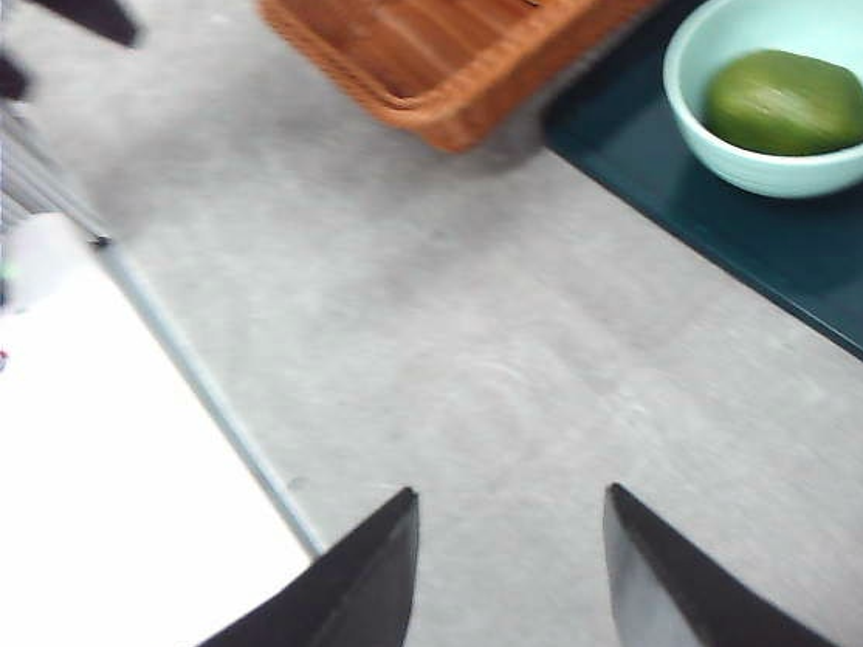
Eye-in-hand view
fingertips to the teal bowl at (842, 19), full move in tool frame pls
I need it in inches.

right 6.6, up 3.8, forward 11.1

